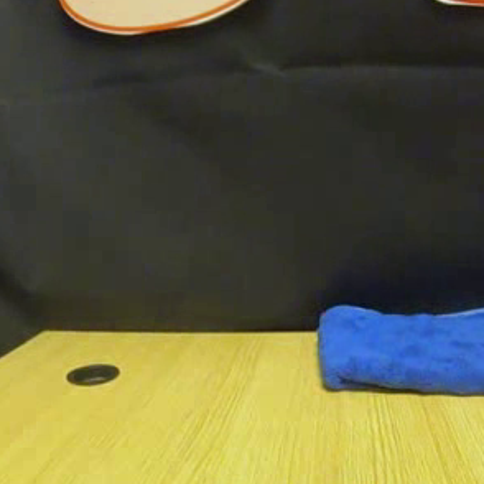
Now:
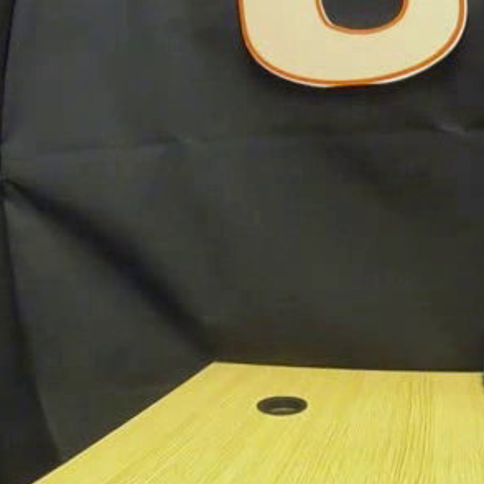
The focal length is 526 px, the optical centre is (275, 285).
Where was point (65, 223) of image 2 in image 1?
out of view
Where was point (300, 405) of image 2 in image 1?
[112, 374]
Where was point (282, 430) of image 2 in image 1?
[81, 403]
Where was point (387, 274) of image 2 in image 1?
[203, 230]
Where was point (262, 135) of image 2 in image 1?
[68, 90]
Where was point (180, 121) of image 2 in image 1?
out of view
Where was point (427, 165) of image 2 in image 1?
[238, 110]
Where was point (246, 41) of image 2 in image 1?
out of view
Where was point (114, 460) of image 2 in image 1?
out of view
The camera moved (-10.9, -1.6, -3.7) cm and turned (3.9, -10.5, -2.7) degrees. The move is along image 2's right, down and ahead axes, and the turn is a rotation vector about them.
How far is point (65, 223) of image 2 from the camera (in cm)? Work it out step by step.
Match in image 1: out of view, so can't triangulate
Depth by eye: about 68.3 cm
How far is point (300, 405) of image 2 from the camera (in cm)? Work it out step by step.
Match in image 1: (112, 374)
Lens distortion: too large to triangulate
Depth by eye: about 58.1 cm
